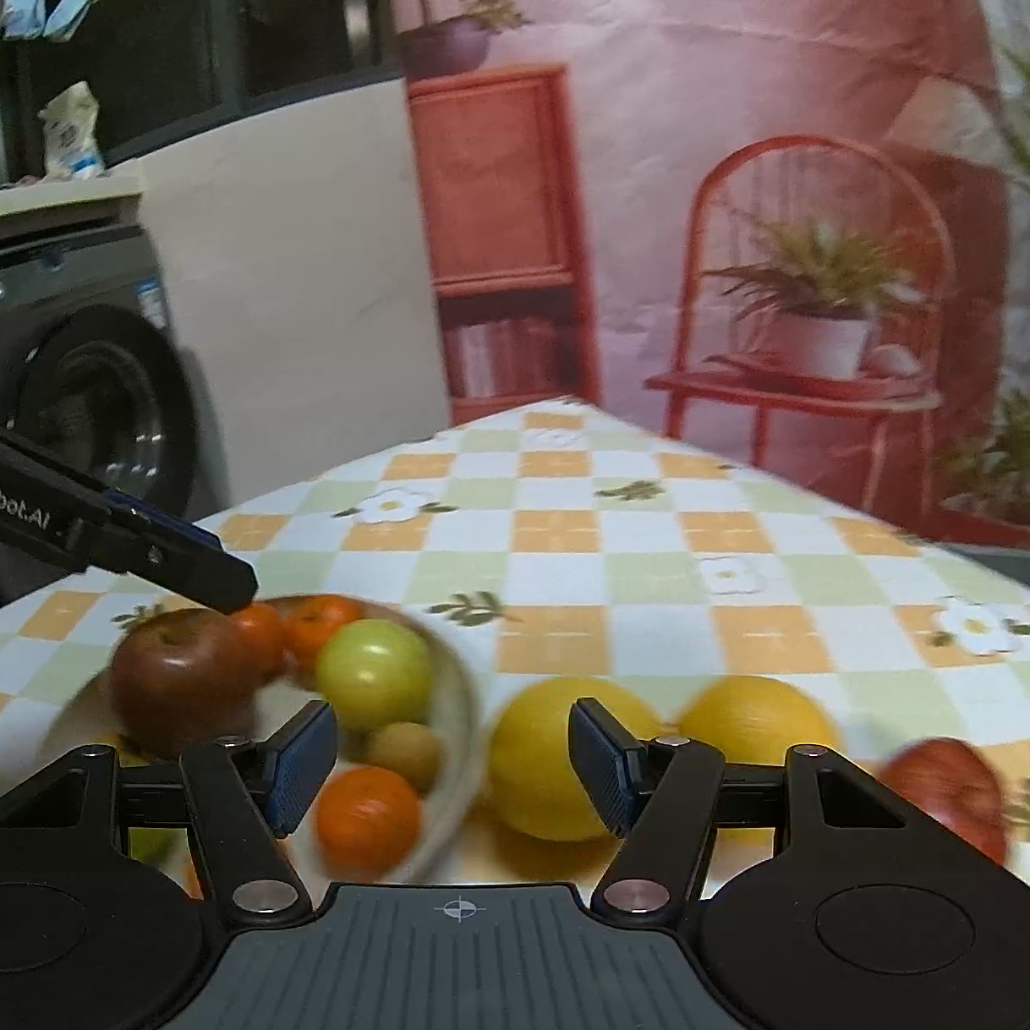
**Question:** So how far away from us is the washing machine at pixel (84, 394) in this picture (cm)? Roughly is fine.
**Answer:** 103cm

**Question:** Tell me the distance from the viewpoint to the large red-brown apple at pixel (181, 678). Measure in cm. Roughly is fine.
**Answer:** 22cm

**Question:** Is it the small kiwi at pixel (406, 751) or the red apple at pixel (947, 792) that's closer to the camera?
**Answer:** the red apple

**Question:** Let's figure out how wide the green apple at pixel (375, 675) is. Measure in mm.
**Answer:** 45mm

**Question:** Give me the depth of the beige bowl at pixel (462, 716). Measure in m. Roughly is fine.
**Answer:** 0.23m

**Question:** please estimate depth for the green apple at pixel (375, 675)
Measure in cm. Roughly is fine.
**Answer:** 23cm

